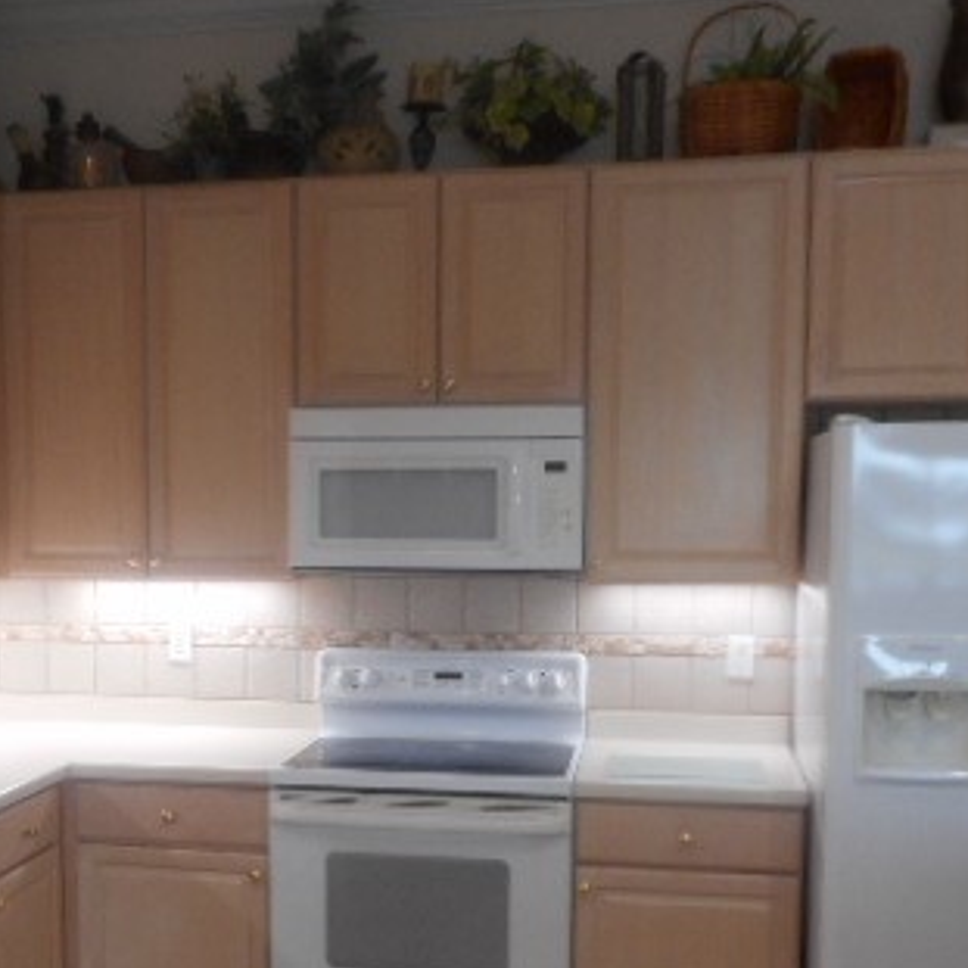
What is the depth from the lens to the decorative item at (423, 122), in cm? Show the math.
Edges: (429, 60), (419, 172)
Real size parallel to the image plane ≈ 30.1 cm
Size in the image = √((429 - 419)² + (172 - 60)²) = 112 px
Focal length ≈ 1440 px
Distance = focal length · real size / size in the image = 1440 · 30.1 / 112 = 387.0 cm
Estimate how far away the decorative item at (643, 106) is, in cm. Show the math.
Edges: (641, 50), (639, 161)
Real size parallel to the image plane ≈ 29.1 cm
Size in the image = √((641 - 639)² + (161 - 50)²) = 111 px
Distance = focal length · real size / size in the image = 1440 · 29.1 / 111 = 377.5 cm
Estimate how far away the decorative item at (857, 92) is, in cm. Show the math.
Edges: (863, 47), (863, 150)
Real size parallel to the image plane ≈ 26.0 cm
Size in the image = 150 - 47 = 103 px
Distance = focal length · real size / size in the image = 1440 · 26.0 / 103 = 363.5 cm
